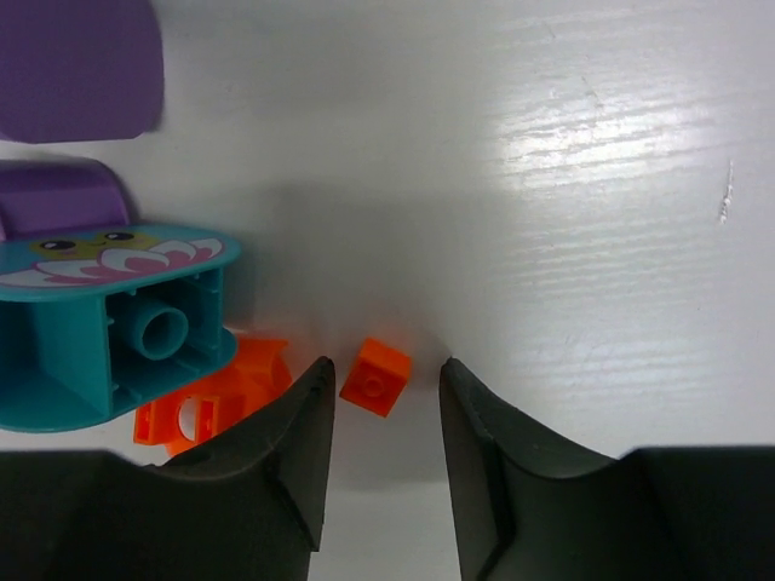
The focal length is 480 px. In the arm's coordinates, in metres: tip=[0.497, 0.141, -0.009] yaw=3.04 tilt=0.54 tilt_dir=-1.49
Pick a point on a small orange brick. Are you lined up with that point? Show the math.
Small orange brick: at (374, 378)
Spot straight below the gripper: (387, 368)
Offset right in the image ≈ -0.003 m
Offset up in the image ≈ 0.002 m
Image right, in the arm's axes = (cos(yaw), sin(yaw)) = (cos(3.04), sin(3.04)) = (-0.995, 0.101)
Image up, in the arm's axes = (-sin(yaw), cos(yaw)) = (-0.101, -0.995)
Move = offset right · image right + offset up · image up = -0.003 · (-0.995, 0.101) + 0.002 · (-0.101, -0.995) = (0.003, -0.002) m
Goal = tip + move = (0.497, 0.141) + (0.003, -0.002) = (0.500, 0.139) m
Distance to move = √(0.003² + (-0.002)²) = 0.004 m
Lined up (within 0.02 m)? 0.004 < 0.02, so yes
